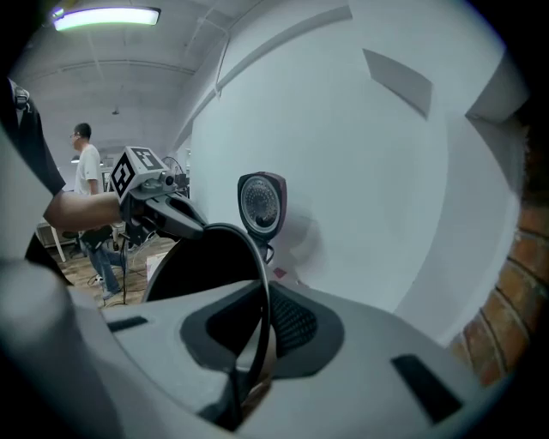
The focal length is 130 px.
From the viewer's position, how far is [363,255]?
14.91 inches

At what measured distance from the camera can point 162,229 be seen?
166mm

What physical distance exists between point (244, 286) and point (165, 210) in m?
0.168

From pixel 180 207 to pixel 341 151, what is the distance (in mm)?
498

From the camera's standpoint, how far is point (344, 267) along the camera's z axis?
43.2 centimetres

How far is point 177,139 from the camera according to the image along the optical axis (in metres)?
2.558

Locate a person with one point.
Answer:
(87,172)

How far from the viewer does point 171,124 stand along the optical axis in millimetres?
2791

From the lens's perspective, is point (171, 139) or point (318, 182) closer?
point (318, 182)

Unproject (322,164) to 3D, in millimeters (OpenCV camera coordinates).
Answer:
(201, -206, 442)

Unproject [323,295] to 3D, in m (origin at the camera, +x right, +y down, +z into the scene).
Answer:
(0.037, 0.051, 0.075)

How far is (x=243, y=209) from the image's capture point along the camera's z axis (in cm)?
59.9

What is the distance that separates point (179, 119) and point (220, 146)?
2639 millimetres

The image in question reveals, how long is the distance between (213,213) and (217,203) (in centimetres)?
15.5

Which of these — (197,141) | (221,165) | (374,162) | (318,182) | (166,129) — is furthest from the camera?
(166,129)

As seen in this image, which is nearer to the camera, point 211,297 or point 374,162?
point 211,297

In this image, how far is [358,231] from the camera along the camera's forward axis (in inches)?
15.11

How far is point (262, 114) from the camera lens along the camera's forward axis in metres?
0.606
